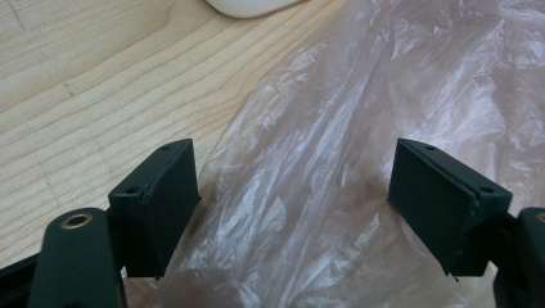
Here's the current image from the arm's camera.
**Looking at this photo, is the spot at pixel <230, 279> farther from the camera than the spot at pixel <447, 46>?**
no

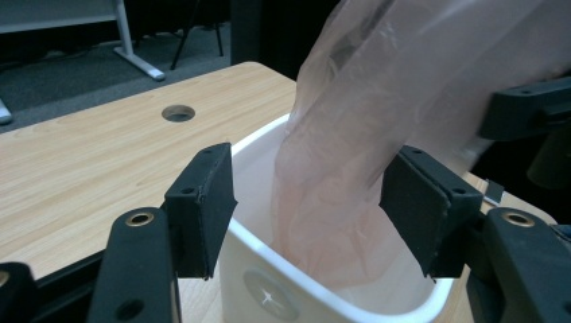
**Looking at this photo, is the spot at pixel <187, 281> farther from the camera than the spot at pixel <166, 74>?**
no

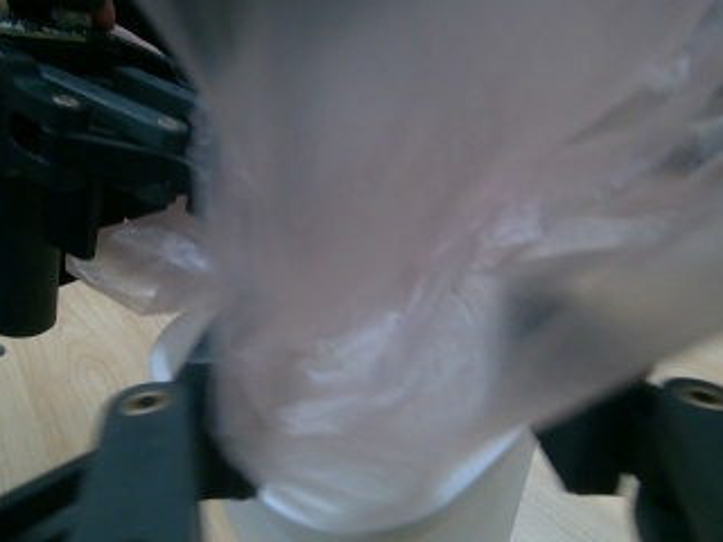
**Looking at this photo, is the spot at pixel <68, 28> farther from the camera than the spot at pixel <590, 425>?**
yes

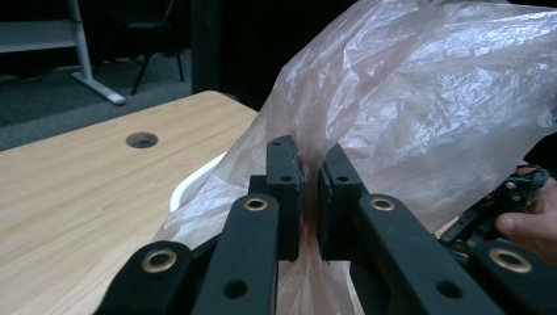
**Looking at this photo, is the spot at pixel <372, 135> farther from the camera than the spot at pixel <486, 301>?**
yes

